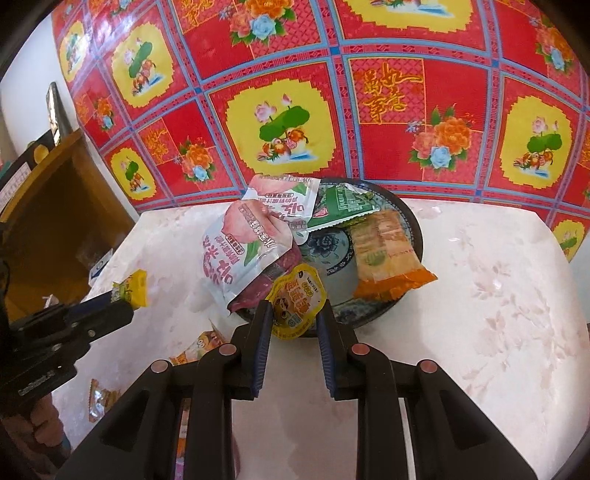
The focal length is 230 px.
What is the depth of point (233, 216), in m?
0.168
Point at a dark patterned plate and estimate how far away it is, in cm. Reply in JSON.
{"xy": [383, 310], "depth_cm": 12.7}
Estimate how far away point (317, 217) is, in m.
0.180
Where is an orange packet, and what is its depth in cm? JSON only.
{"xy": [387, 255], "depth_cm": 13.3}
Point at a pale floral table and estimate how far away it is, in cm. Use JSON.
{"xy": [479, 295], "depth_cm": 12.5}
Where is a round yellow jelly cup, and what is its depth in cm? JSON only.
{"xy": [297, 303], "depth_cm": 11.5}
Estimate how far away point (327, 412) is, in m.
0.111
